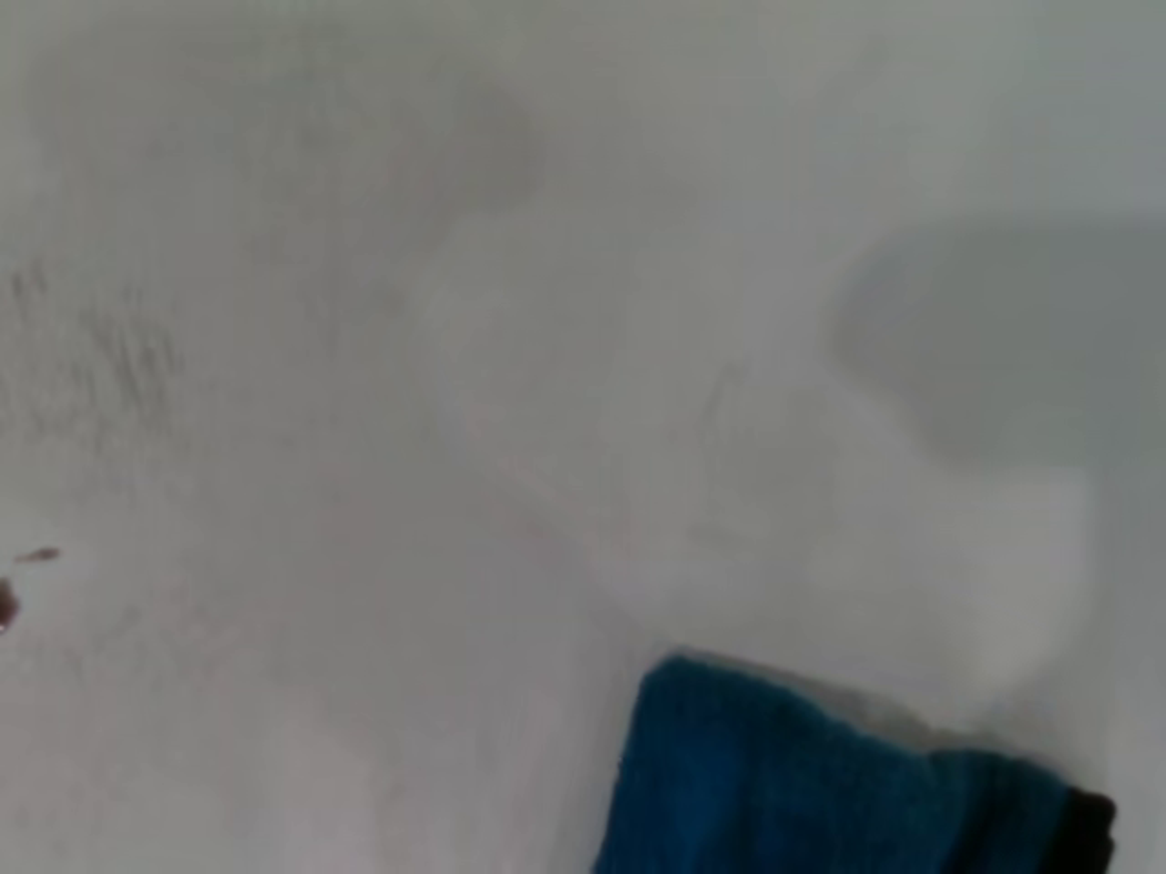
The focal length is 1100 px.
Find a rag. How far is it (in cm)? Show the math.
Position in the image: (822, 794)
Endpoints: (620, 763), (1035, 763)
Apparent span = 1035 - 620 = 415 px
Real span ~ 7.9 cm
Depth = focal length * real span / apparent span = 1100 * 7.9 / 415 = 20.9 cm
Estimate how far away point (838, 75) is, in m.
0.252
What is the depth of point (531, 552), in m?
0.230
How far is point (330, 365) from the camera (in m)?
0.240
